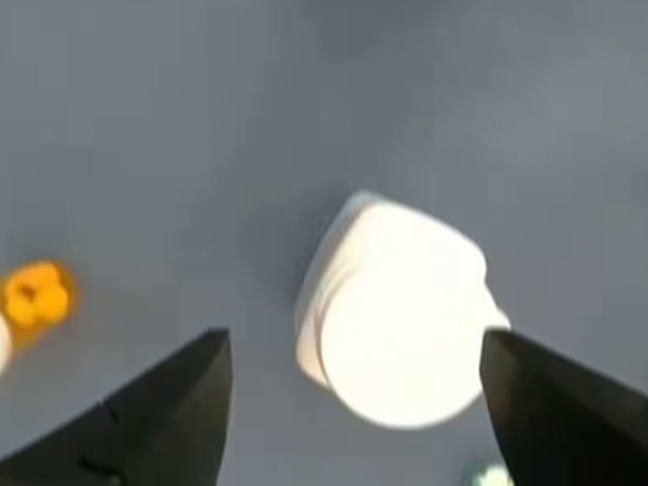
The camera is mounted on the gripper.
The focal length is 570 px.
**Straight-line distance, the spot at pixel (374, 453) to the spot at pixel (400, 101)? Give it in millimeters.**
128

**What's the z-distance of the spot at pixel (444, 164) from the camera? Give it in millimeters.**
196

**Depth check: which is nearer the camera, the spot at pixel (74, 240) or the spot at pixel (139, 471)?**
spot at pixel (139, 471)

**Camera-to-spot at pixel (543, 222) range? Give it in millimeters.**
201

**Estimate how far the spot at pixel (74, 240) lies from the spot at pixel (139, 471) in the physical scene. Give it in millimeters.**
153

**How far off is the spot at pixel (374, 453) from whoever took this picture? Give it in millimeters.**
211

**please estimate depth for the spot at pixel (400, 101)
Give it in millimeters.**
193

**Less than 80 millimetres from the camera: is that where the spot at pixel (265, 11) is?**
No

